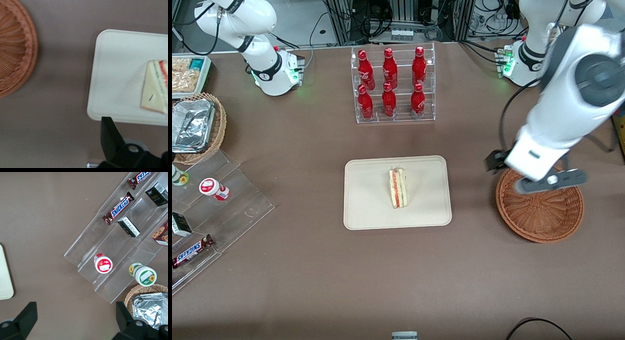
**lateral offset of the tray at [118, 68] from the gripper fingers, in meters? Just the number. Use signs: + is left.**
-0.181

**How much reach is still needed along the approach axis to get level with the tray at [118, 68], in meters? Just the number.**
0.381

